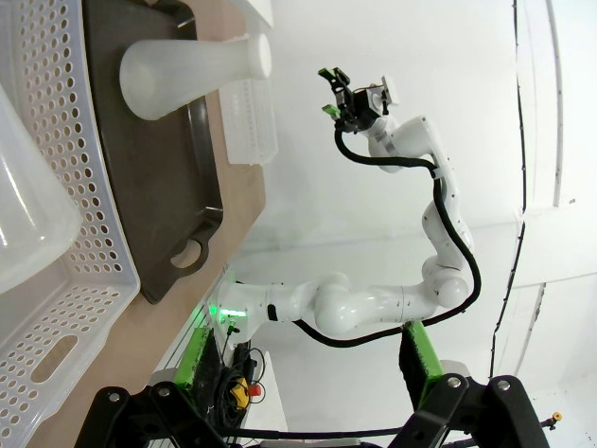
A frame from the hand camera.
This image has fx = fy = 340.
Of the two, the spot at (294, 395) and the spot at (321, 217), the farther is the spot at (294, 395).
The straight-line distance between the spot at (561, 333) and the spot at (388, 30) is 2.15 metres.
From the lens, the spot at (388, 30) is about 1.40 metres away.
